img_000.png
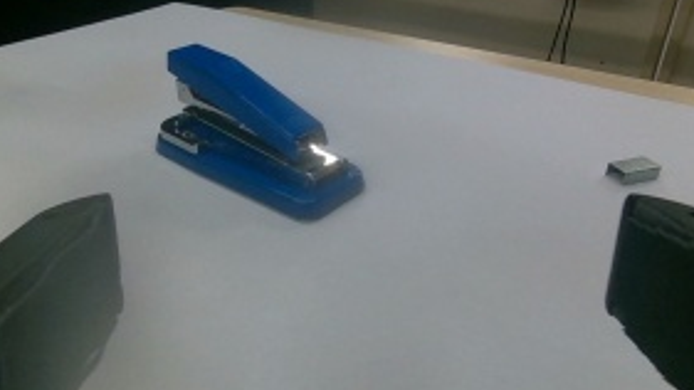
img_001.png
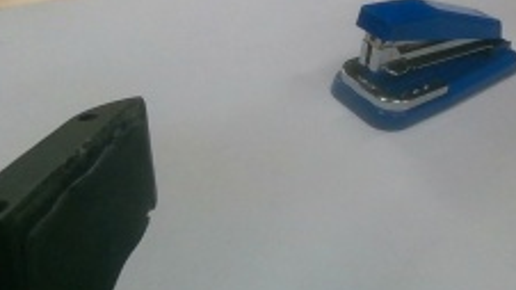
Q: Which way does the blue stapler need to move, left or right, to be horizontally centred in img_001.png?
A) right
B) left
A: B
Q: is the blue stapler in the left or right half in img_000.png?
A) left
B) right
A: A
